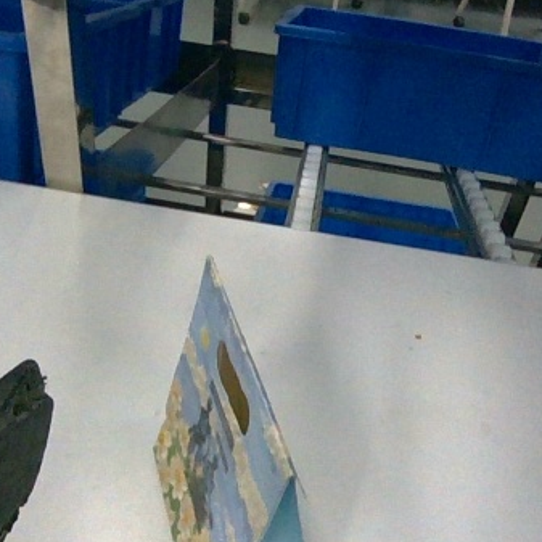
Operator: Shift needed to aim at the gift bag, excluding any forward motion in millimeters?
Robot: left: 25, then down: 168
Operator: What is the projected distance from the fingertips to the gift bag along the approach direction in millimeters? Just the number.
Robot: 124
